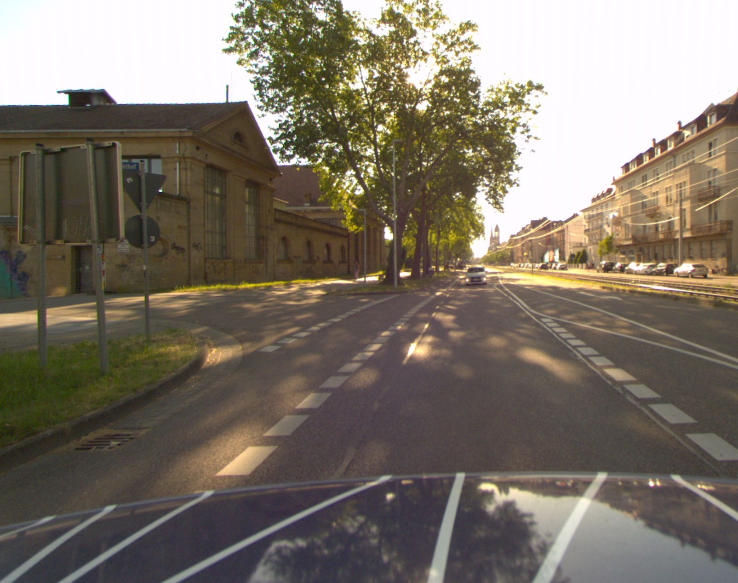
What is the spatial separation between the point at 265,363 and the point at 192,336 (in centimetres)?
316

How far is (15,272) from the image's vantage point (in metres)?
20.7

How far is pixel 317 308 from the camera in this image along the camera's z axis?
49.3ft

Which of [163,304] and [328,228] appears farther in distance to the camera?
[328,228]

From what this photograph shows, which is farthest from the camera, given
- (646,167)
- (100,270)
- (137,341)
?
(646,167)

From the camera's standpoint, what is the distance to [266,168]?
98.8ft

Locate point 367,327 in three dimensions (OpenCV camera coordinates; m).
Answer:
(0.07, 0.88, 10.85)

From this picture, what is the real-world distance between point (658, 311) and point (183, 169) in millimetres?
22456

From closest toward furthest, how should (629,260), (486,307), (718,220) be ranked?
(486,307) < (718,220) < (629,260)

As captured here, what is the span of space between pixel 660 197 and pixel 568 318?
53.4 meters

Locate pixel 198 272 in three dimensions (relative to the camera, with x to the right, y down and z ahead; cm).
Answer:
(-842, -108, 2425)

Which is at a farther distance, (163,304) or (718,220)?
(718,220)

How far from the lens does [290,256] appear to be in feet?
118

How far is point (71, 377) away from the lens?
662cm

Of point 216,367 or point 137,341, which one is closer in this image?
point 216,367

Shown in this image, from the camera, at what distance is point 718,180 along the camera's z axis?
120ft

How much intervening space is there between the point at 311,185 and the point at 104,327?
4875 cm

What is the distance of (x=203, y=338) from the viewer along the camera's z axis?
32.6 feet

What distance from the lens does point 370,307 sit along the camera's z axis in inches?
600

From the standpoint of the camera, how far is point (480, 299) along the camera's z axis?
17.3 meters

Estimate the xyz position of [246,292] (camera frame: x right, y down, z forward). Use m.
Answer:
(-5.42, -0.03, 21.49)

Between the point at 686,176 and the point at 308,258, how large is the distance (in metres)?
42.7

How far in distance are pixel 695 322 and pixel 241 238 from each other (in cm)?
2515
